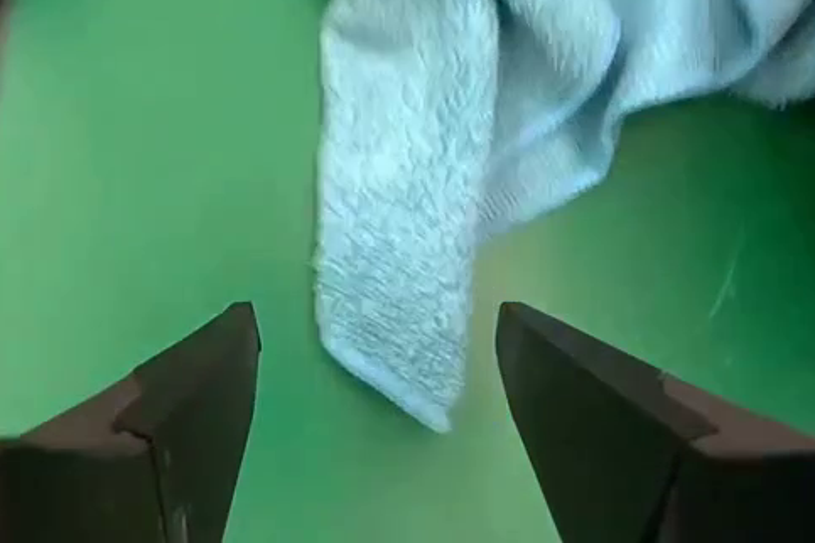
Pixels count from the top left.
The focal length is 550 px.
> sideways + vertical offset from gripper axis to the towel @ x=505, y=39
4.1 cm to the right, then 5.3 cm up
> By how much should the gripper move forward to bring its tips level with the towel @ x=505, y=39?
around 7.4 cm
